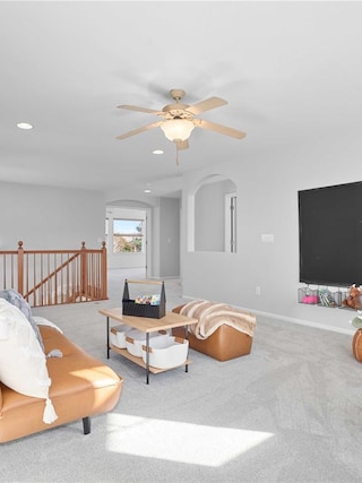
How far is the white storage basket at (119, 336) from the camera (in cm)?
320.1
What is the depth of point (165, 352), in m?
2.768
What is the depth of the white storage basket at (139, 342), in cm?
301.6
